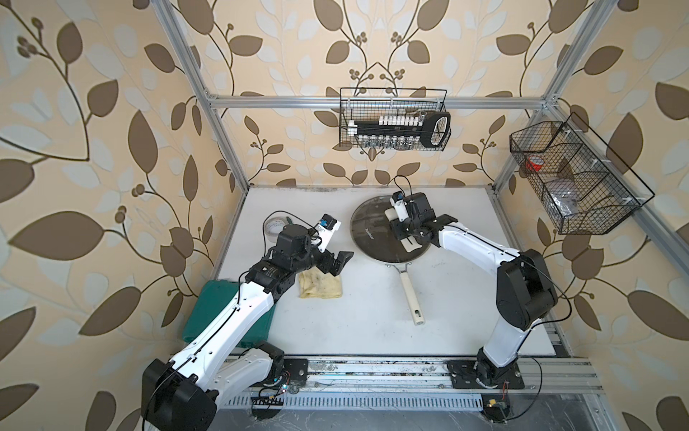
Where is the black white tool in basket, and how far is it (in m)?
(390, 130), 0.847 m
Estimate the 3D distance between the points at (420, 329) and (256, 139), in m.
0.931
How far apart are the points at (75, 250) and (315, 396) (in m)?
0.655
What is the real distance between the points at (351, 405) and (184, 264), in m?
0.658
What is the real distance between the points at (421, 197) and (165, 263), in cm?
74.2
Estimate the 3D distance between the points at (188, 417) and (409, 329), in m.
0.622
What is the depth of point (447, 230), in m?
0.633
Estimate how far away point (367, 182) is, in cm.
126.1
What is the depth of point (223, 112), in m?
0.986
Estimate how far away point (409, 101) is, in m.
0.916
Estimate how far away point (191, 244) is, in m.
0.887
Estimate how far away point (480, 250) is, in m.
0.556
